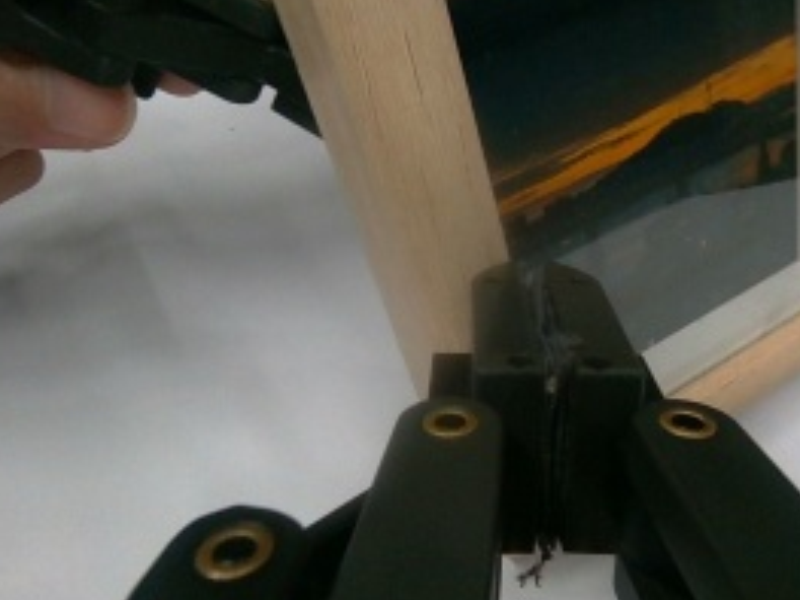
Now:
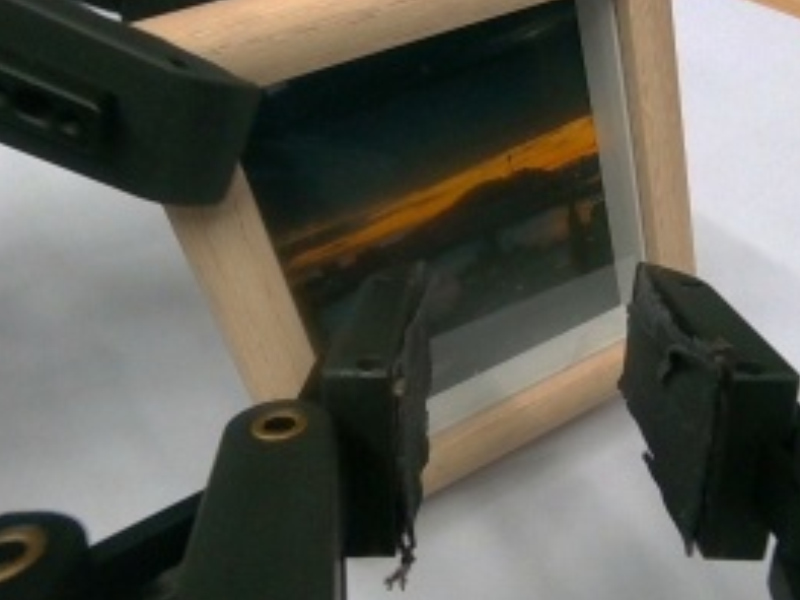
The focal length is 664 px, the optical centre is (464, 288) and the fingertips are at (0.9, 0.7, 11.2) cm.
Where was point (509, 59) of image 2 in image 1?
out of view
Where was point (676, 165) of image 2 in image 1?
out of view
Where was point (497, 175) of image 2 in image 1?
[695, 108]
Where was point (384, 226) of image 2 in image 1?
[577, 171]
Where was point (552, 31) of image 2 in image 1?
out of view
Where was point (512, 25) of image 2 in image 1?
out of view
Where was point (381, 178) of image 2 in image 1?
[577, 111]
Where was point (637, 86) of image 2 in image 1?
out of view
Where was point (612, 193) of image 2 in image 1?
out of view
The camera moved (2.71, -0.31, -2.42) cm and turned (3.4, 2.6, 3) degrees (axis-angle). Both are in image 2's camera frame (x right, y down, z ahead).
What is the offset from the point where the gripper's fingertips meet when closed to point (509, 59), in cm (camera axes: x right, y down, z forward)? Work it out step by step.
Same point in image 1: out of view, so can't triangulate
Estimated depth ≈ 14.3 cm
Right of the camera = (x - centre x) × depth / focal length = (509 - 464) × 14.3 / 664 = 1.0 cm
Down from the camera = (y - centre y) × depth / focal length = (59 - 288) × 14.3 / 664 = -4.9 cm
Offset = (right, down, depth) - fingertips = (1.0, -4.9, 14.3) - (0.9, 0.7, 11.2) = (0.1, -5.6, 3.1) cm
Would the fingertips close on that exact spot? no
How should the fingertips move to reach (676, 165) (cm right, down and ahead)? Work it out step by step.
Same point in image 1: out of view, so can't triangulate
Estimated depth ≈ 16.4 cm
Right of the camera = (x - centre x) × depth / focal length = (676 - 464) × 16.4 / 664 = 5.2 cm
Down from the camera = (y - centre y) × depth / focal length = (165 - 288) × 16.4 / 664 = -3.0 cm
Offset = (right, down, depth) - fingertips = (5.2, -3.0, 16.4) - (0.9, 0.7, 11.2) = (4.3, -3.7, 5.2) cm
Would the fingertips close on that exact spot? no
